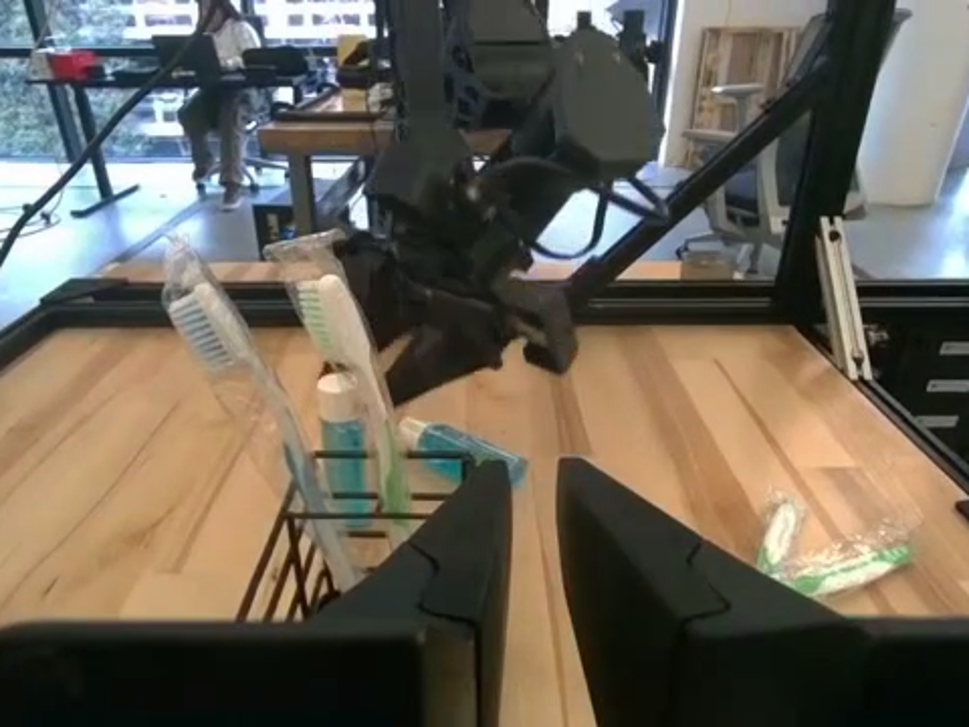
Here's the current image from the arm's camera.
**Is there more horizontal room between the white cap located at (338, 392) and the right edge of the photo than between it and the left edge?**
yes

**If every pixel's x were replaced by width minus x, which side would the white cap located at (338, 392) land on, right or left?**
right

